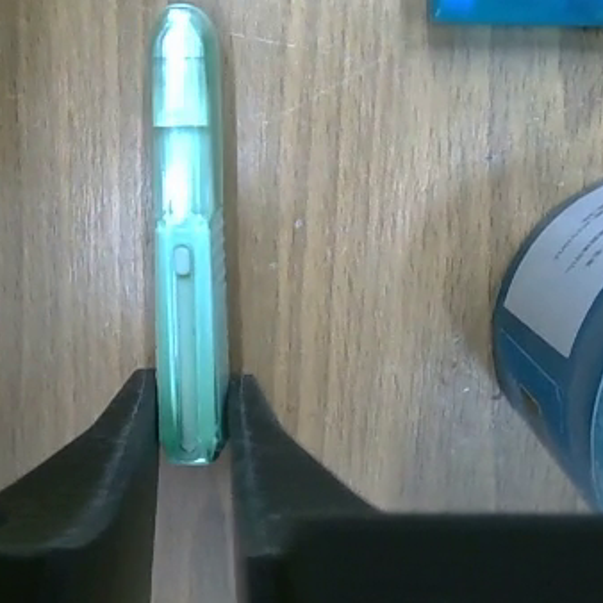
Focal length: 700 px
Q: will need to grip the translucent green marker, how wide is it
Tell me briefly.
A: 12 mm or so.
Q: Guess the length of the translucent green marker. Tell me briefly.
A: Estimated 84 mm.
